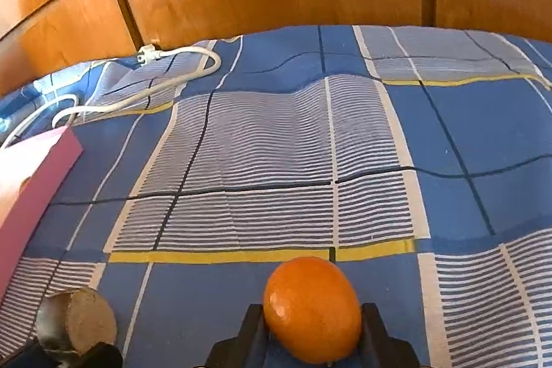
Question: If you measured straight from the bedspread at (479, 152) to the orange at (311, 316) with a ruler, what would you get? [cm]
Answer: 14.4 cm

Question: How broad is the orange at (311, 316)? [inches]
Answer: 1.3 in

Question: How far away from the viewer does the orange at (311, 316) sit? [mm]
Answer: 99 mm

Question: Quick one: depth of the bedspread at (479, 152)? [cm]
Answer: 17.4 cm

